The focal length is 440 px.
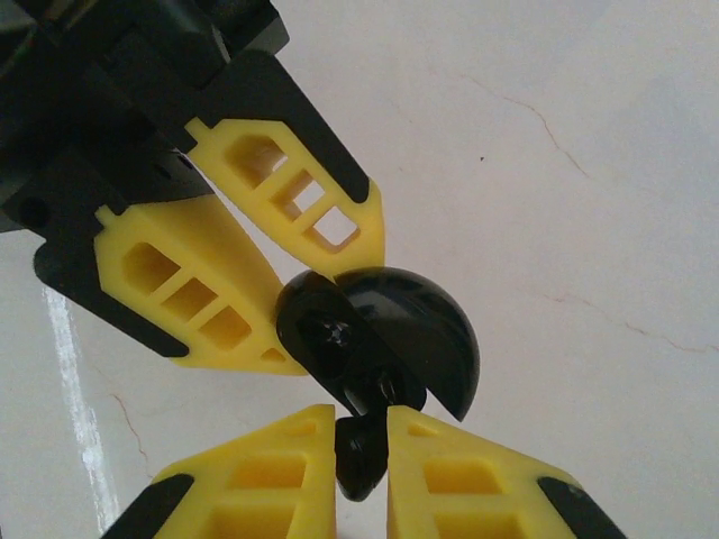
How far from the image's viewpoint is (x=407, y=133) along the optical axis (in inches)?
12.86

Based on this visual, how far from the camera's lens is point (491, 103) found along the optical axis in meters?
0.347

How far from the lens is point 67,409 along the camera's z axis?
0.241 meters

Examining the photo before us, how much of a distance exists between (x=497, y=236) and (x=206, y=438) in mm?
228

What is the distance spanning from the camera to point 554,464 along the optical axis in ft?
0.888

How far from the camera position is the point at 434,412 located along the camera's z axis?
270 mm

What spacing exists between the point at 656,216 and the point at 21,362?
440 mm

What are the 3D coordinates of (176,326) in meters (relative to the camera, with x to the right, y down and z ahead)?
(-0.042, 0.013, 0.103)

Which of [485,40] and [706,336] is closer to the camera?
[706,336]

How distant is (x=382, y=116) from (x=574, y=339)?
209mm

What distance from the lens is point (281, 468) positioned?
7.1 cm

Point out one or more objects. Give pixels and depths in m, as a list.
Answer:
- case (337, 330): 0.108 m
- earbud (363, 456): 0.089 m

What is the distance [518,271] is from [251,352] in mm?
241

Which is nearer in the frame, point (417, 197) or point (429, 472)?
point (429, 472)

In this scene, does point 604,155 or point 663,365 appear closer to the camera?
point 663,365

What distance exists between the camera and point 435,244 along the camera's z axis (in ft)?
0.994

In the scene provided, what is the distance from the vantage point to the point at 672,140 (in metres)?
0.364

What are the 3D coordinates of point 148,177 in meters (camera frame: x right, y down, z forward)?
(-0.050, -0.022, 0.106)
